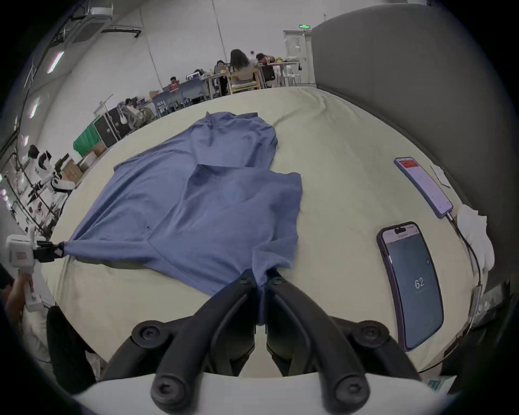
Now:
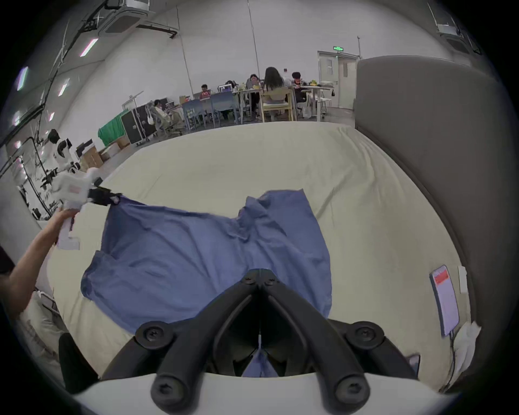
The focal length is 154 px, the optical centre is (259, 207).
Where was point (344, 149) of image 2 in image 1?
[300, 98]
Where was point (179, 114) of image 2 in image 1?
[151, 110]
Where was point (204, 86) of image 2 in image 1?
[173, 78]
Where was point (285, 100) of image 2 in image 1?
[253, 79]
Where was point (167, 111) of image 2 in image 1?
[139, 108]
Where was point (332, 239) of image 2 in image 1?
[282, 140]
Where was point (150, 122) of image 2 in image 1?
[123, 122]
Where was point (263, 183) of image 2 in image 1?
hidden
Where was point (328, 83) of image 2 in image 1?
[293, 58]
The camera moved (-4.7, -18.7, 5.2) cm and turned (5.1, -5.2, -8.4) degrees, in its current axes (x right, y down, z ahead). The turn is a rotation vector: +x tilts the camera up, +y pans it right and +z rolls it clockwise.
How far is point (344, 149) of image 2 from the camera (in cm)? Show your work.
In image 1: (300, 98)
Lens distortion: too large to triangulate
Depth: about 59.5 cm
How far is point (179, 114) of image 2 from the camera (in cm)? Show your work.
In image 1: (151, 110)
Lens distortion: too large to triangulate
Depth: about 337.0 cm
